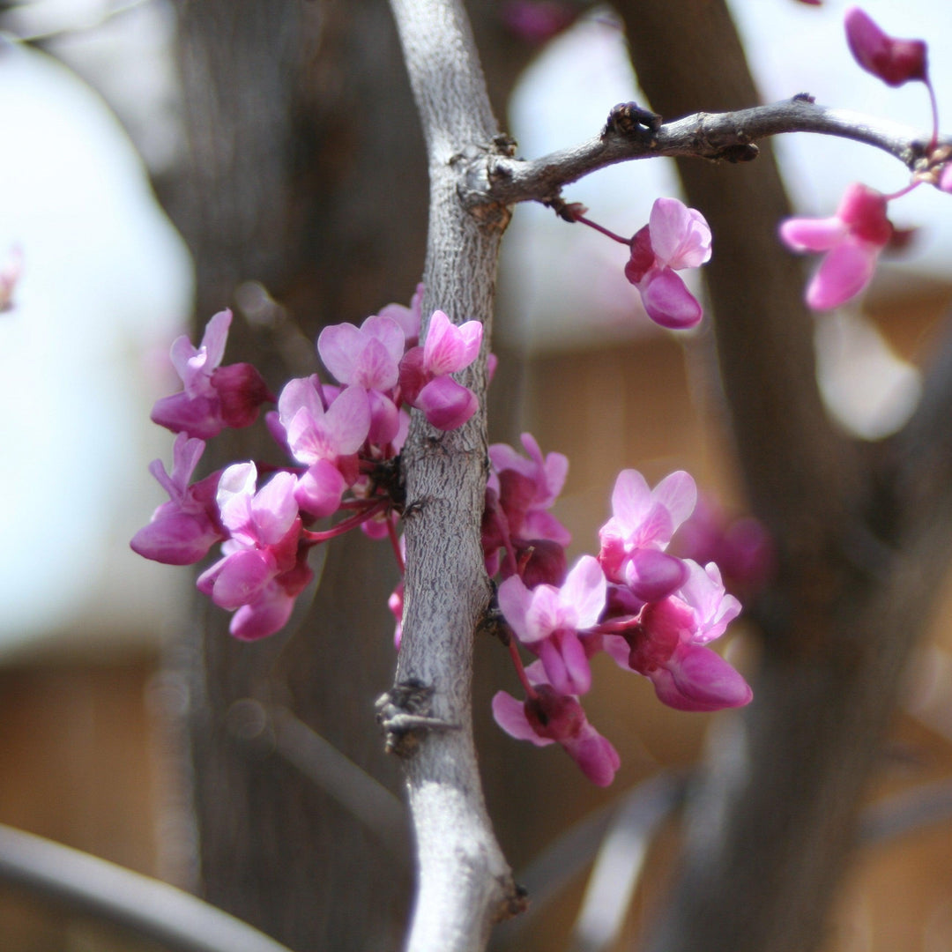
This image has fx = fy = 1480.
The camera is separated from the red flower stem at pixel (346, 523) by 11.9cm.
The distance of the cluster of buds at pixel (314, 444) from the magenta flower bud at pixel (558, 729) is about 2.9cm.
The scene depth at the pink flower at pixel (258, 552) is 11.9cm.
Measured point to point, the pink flower at pixel (258, 552) and the red flower stem at pixel (346, 523) are 0.7cm apart.
The range from the camera to the cluster of buds at pixel (314, 444) is 11.5cm.
Weighing point (252, 570) against the stem joint on branch at pixel (407, 716) for camera distance, the nearer is the stem joint on branch at pixel (407, 716).
In the real scene, the stem joint on branch at pixel (407, 716) and point (324, 432) are separated by 2.7cm, point to point.
The camera is separated from the magenta flower bud at pixel (558, 729) by 11.5cm.
